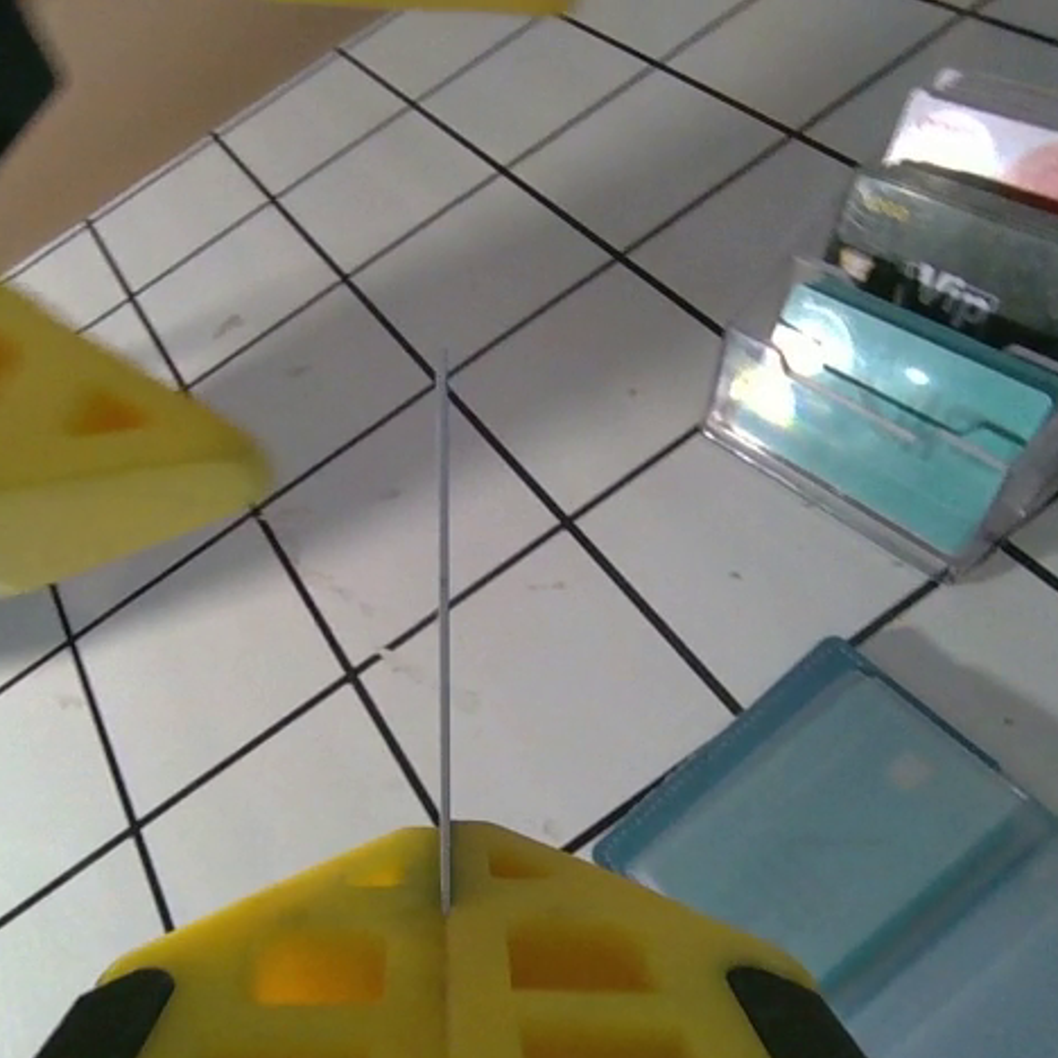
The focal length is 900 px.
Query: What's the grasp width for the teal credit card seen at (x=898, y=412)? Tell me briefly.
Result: The teal credit card seen at (x=898, y=412): about 3.3 in.
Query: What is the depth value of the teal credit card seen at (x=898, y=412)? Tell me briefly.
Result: I'd say 11.0 in.
